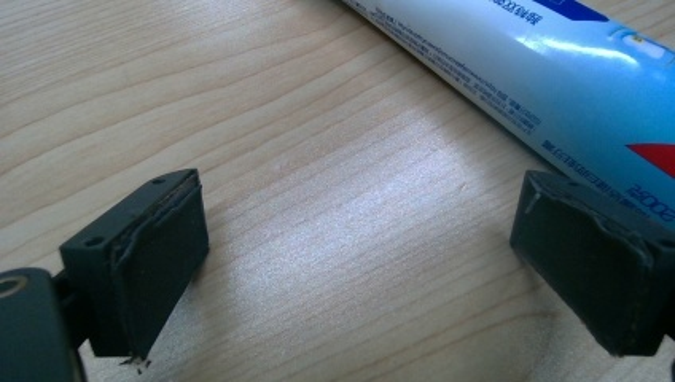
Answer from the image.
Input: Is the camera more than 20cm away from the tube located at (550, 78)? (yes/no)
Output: No.
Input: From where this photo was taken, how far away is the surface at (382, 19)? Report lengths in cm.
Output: 12.6cm.
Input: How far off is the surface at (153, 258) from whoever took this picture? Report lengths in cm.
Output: 6.7cm.
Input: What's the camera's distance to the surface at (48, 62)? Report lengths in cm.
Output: 12.8cm.
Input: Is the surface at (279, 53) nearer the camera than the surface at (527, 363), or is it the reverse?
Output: The surface at (527, 363).
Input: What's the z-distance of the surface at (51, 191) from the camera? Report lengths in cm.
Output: 10.8cm.
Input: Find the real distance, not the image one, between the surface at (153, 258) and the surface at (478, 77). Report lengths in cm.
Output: 10.5cm.
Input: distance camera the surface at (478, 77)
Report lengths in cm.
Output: 11.1cm.
